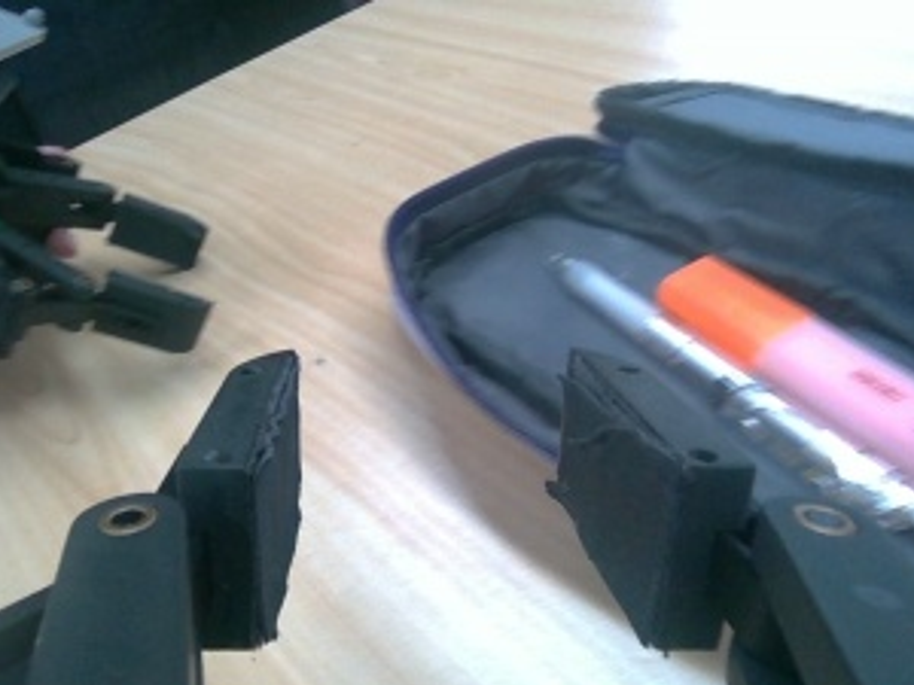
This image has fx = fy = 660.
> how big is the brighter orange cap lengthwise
about 3.6 centimeters
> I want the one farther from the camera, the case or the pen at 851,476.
the case
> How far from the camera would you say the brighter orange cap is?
about 20.7 centimeters
